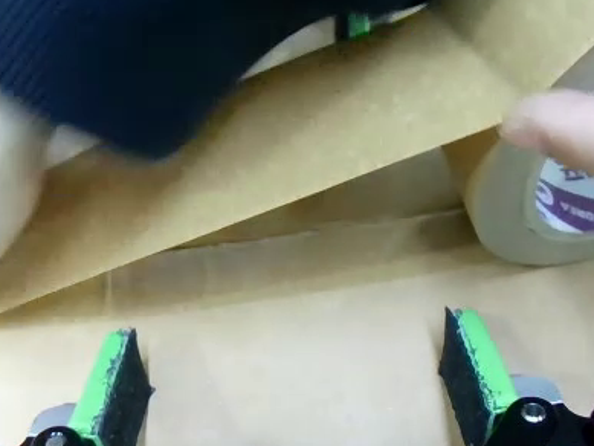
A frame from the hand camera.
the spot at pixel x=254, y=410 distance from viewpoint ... 141 mm
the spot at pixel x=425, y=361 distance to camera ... 146 mm
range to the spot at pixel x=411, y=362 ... 146 mm
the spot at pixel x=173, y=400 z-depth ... 144 mm
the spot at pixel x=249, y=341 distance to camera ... 154 mm
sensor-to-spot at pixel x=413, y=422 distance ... 135 mm
